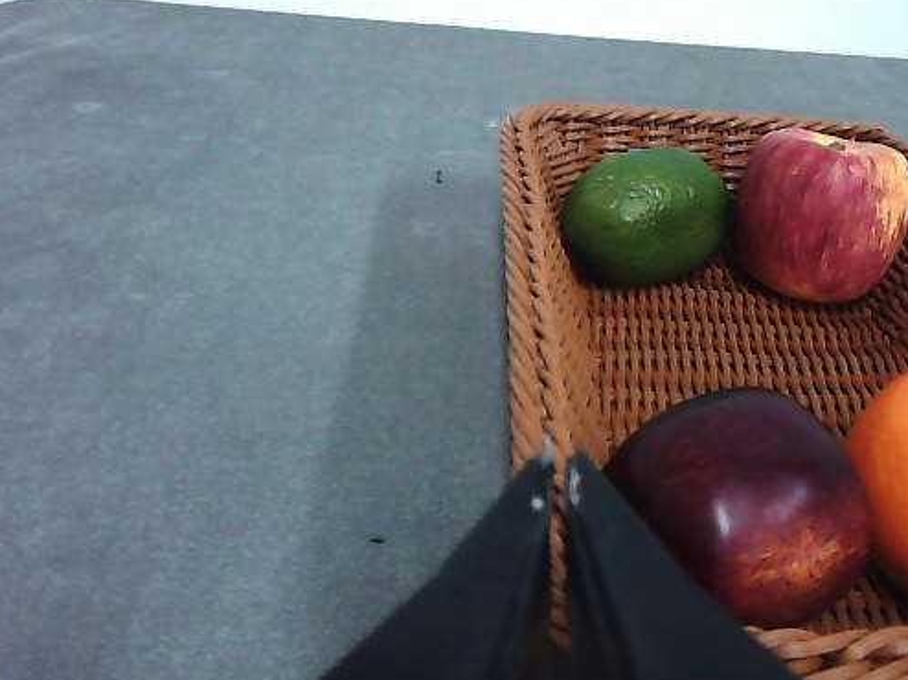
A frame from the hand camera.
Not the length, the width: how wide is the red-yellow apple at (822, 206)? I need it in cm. The width across the red-yellow apple at (822, 206) works out to 6.9 cm.
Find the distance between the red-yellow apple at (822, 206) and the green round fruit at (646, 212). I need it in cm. The red-yellow apple at (822, 206) and the green round fruit at (646, 212) sit about 7.0 cm from each other.
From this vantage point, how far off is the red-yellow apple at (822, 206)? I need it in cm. From the lens, the red-yellow apple at (822, 206) is about 33.1 cm away.
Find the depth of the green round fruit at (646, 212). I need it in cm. From where the picture was taken, the green round fruit at (646, 212) is about 33.5 cm away.
